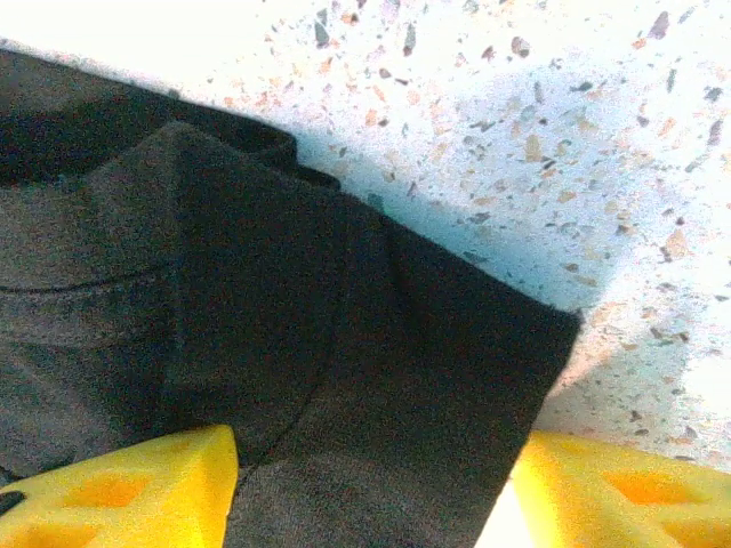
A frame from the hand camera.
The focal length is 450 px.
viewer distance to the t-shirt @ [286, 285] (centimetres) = 8
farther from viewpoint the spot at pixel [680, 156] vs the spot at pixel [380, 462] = spot at pixel [380, 462]
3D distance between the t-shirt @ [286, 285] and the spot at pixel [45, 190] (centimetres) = 4
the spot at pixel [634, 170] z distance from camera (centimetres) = 7
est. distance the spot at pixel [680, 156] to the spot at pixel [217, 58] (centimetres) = 8
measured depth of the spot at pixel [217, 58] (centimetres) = 9
